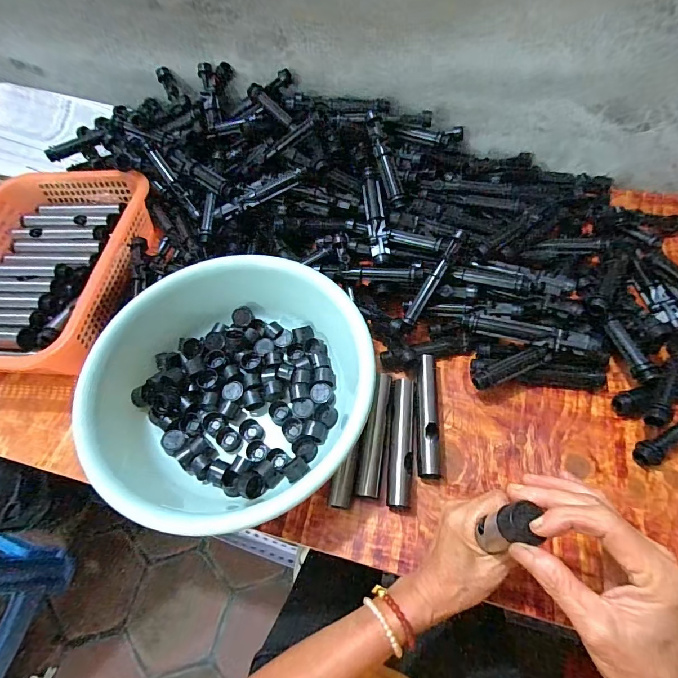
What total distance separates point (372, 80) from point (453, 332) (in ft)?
1.272

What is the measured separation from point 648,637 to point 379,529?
23.3 cm

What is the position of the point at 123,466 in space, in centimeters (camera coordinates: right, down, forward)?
(-21.8, 12.9, 39.7)

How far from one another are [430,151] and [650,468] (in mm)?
474

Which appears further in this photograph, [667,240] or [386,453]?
[667,240]

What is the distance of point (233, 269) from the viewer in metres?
0.476

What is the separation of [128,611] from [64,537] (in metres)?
0.248

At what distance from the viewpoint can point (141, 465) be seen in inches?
16.41

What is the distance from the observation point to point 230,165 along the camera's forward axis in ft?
1.948

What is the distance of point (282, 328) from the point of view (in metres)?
0.509

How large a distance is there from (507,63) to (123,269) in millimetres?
596

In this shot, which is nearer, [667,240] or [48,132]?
[667,240]

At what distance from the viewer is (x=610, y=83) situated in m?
0.508

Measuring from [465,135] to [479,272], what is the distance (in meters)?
0.259

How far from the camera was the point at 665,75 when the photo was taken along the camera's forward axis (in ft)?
1.593

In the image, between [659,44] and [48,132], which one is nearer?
[659,44]

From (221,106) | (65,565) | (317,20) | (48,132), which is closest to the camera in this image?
(317,20)

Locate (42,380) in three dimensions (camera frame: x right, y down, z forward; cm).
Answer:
(-39.9, 5.6, 52.8)

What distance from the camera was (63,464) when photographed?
46.8 cm

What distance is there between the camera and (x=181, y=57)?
0.614 m

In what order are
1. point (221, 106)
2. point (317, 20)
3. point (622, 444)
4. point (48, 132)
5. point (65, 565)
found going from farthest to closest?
point (65, 565) > point (48, 132) > point (221, 106) > point (317, 20) > point (622, 444)

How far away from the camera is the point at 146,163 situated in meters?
0.573

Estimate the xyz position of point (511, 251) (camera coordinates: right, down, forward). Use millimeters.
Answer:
(222, -113, 505)
